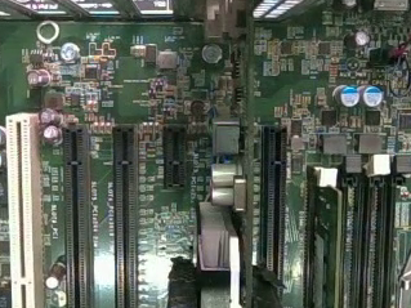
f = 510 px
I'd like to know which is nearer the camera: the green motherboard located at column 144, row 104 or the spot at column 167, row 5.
The spot at column 167, row 5.
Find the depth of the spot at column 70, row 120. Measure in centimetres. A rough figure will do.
21 centimetres.
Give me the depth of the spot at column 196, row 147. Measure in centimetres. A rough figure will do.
21 centimetres.
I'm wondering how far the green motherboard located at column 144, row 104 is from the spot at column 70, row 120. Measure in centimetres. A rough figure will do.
3 centimetres.
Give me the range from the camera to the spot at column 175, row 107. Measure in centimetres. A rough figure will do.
21 centimetres.
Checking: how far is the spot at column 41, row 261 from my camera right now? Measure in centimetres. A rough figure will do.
21 centimetres.
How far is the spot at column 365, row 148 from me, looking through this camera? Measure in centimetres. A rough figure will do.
21 centimetres.
